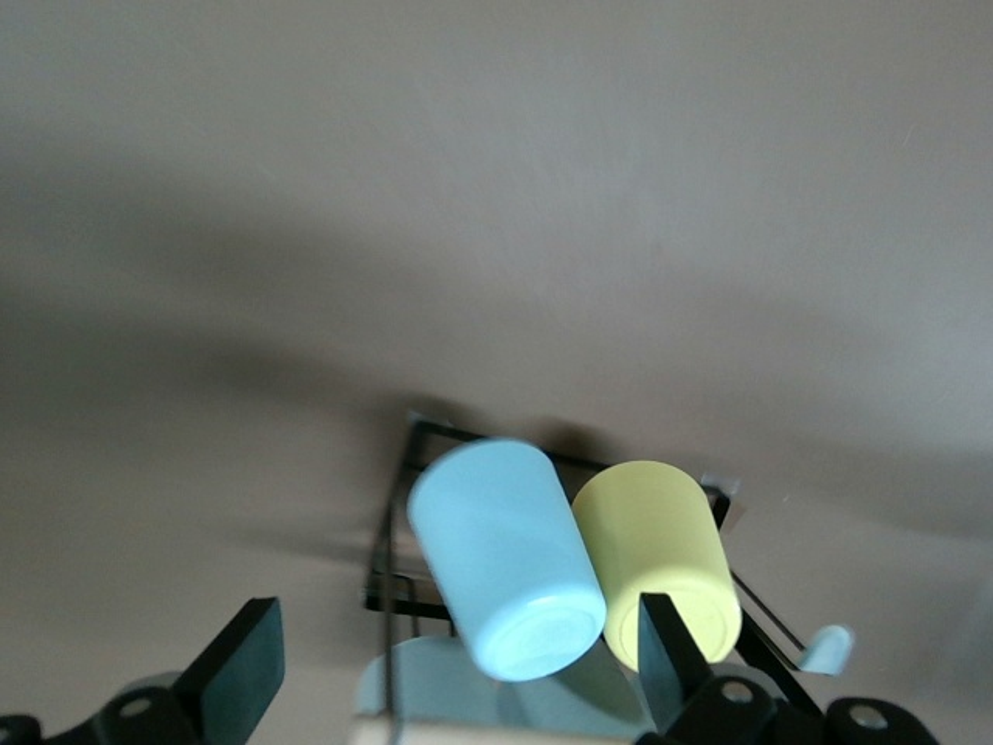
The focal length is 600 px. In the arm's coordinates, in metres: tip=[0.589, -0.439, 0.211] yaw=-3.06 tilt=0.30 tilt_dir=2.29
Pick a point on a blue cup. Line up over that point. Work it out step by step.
Blue cup: pixel (505, 567)
Going straight down, the gripper lands at: (418, 369)
Gap right in the image ~ 0.025 m
Gap up in the image ~ -0.043 m
Image right, in the arm's axes = (cos(yaw), sin(yaw)) = (cos(-3.06), sin(-3.06)) = (-0.997, -0.082)
Image up, in the arm's axes = (-sin(yaw), cos(yaw)) = (0.082, -0.997)
Move = gap right * image right + gap up * image up = 0.025 * (-0.997, -0.082) + (-0.043) * (0.082, -0.997) = (-0.028, 0.041) m
Goal = tip + move = (0.589, -0.439) + (-0.028, 0.041) = (0.561, -0.398) m
Length of the move = sqrt((-0.028)**2 + 0.041**2) = 0.050 m
Lined up before the move (within 0.02 m)? 0.050 >= 0.02, so no
